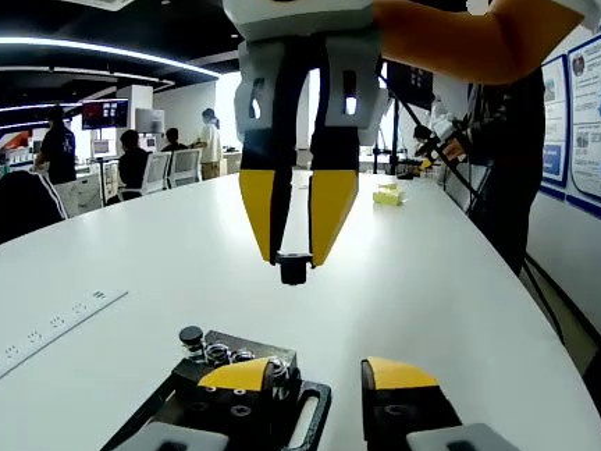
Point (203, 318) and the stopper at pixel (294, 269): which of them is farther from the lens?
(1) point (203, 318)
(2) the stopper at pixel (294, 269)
(1) point (203, 318)
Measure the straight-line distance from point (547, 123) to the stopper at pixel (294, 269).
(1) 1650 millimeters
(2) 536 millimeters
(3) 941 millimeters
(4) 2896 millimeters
(4) 2896 millimeters
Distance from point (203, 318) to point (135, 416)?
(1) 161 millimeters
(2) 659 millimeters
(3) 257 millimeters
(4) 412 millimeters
(1) 161 millimeters
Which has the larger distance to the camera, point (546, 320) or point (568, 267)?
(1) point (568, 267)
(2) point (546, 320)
(1) point (568, 267)
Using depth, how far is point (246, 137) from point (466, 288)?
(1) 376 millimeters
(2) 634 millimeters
(1) 376 millimeters
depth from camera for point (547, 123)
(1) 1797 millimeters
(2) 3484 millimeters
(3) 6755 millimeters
(1) 1797 millimeters
